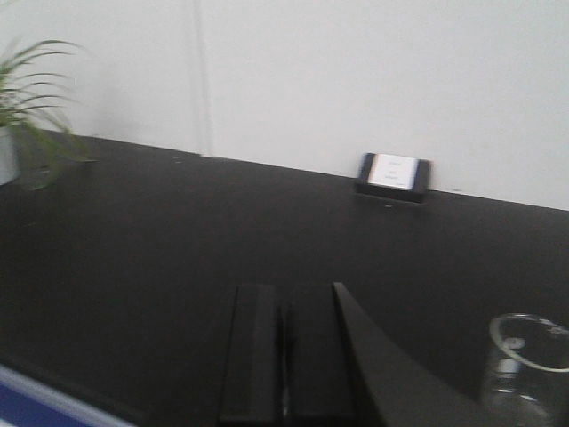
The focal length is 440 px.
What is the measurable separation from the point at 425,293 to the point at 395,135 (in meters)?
0.45

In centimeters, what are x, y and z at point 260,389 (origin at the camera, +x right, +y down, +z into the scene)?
(-0.4, 3.3, 7.6)

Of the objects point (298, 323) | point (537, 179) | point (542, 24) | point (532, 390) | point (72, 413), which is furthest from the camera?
point (537, 179)

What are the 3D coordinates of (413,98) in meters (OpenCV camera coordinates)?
(0.278, -0.216, 0.945)

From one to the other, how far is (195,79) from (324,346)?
3.729 feet

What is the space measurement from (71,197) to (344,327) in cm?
99.3

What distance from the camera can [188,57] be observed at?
44.54 inches

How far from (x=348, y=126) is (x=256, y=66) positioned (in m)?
0.27

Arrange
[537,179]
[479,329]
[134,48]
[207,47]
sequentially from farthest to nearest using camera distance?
[134,48] → [207,47] → [537,179] → [479,329]

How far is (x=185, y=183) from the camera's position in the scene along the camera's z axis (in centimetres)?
103.6

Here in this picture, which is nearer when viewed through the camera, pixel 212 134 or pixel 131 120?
pixel 212 134

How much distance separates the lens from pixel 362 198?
951 millimetres

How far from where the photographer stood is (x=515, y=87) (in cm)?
86.2

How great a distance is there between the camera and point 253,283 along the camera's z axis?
0.64 metres

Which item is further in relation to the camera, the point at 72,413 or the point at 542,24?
the point at 542,24

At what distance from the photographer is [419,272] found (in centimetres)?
69.6

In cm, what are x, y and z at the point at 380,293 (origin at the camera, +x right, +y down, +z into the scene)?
(14.3, 13.9, 64.9)

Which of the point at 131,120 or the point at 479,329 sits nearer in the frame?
the point at 479,329

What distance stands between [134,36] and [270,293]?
4.018 feet

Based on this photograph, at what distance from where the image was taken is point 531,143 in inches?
34.94

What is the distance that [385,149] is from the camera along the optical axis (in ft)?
3.33

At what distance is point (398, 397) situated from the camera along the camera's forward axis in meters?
0.07

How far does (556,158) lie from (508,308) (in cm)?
41.6
